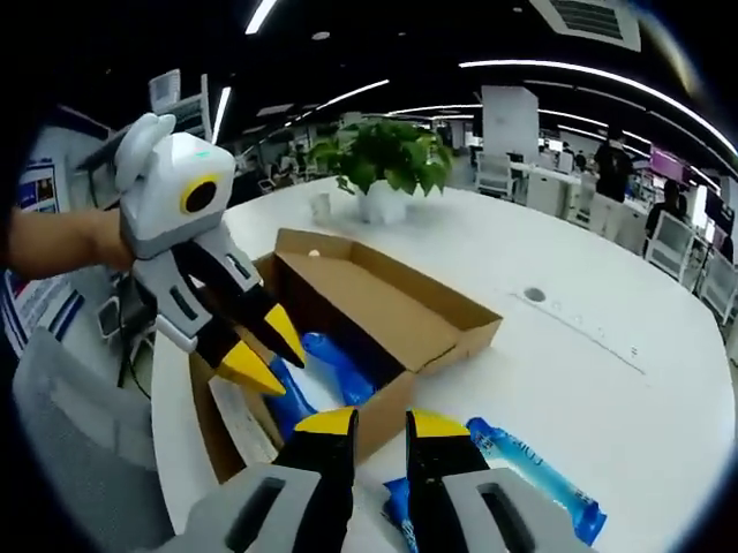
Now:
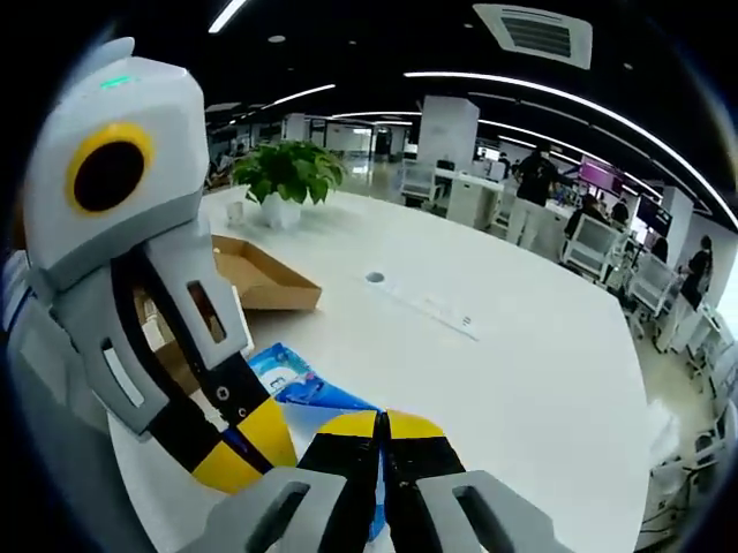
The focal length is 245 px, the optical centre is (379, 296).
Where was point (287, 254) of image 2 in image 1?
[408, 259]
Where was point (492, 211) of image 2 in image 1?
[568, 206]
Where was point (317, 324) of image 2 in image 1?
[496, 369]
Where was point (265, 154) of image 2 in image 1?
[361, 136]
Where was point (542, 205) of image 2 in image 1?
[620, 201]
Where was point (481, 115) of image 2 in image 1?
[540, 104]
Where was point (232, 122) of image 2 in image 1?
[287, 124]
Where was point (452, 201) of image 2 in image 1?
[530, 195]
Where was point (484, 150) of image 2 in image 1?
[547, 141]
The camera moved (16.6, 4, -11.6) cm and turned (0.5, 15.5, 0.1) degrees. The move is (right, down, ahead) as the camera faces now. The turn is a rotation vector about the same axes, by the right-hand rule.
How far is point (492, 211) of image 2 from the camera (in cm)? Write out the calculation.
Match in image 1: (568, 206)
Lens distortion: too large to triangulate
Estimated depth ≈ 295.1 cm
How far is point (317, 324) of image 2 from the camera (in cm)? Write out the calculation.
Match in image 1: (496, 369)
Lens distortion: too large to triangulate
Estimated depth ≈ 39.4 cm
